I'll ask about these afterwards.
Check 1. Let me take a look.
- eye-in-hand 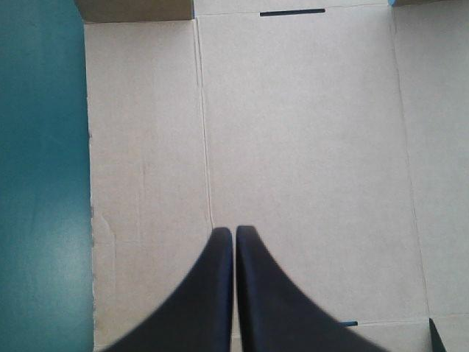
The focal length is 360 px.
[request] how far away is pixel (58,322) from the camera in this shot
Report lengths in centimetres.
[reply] 31.4 centimeters
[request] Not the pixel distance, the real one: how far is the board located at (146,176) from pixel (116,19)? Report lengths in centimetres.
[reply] 14.8 centimeters
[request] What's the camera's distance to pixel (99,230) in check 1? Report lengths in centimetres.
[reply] 31.9 centimeters
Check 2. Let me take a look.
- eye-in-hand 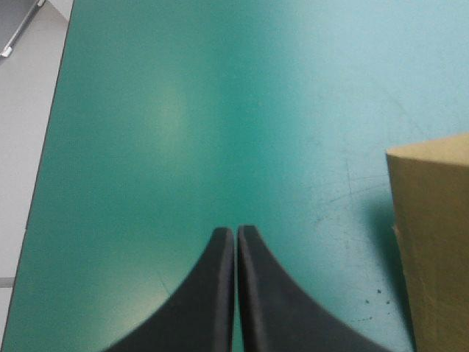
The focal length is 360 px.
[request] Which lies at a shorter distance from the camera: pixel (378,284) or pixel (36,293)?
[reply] pixel (378,284)
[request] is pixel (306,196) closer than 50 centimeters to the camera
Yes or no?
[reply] yes
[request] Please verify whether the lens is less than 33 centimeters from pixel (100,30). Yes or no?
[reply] no
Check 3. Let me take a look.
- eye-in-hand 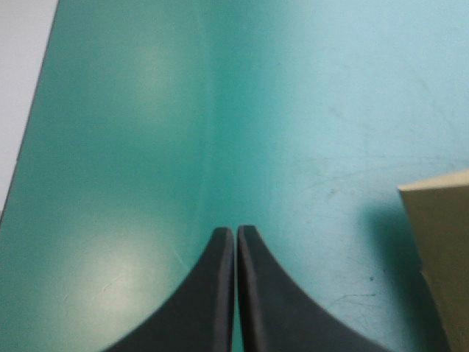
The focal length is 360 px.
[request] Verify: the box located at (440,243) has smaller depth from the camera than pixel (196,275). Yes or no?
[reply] no
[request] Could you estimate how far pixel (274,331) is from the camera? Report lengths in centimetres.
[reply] 6.5 centimeters
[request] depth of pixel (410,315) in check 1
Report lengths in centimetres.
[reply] 32.0 centimeters
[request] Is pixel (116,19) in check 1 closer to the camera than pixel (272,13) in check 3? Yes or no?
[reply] yes
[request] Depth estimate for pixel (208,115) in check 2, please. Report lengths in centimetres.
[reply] 41.3 centimeters
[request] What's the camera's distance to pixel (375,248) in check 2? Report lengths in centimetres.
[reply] 34.0 centimeters
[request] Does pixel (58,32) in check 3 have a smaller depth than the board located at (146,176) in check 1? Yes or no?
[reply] no
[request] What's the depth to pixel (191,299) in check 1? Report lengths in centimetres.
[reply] 7.7 centimeters
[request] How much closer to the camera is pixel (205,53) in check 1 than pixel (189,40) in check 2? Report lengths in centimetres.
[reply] 11.6 centimeters
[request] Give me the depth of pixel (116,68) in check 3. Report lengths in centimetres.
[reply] 39.8 centimeters
